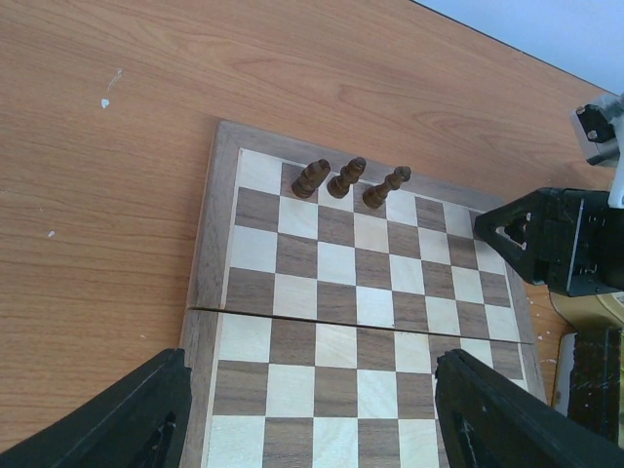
<question>Align with the dark pawn at (x=373, y=197): left or right?</question>
<answer>For alignment with the dark pawn at (x=373, y=197), the direction of travel is right.</answer>
<question>How far is the dark pawn at (x=373, y=197) from where the picture was taken?</question>
<answer>The depth of the dark pawn at (x=373, y=197) is 0.303 m.</answer>
<question>For the checked wooden board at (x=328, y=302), what's the left/right correction for the gripper?</question>
<answer>The lateral move that lines the hand up with the checked wooden board is 0.010 m right.</answer>
<question>The checked wooden board: how far in front of the fingers, along the direction the hand points?</question>
<answer>Along the tool axis, the checked wooden board sits beyond the tool tip by 0.149 m.</answer>
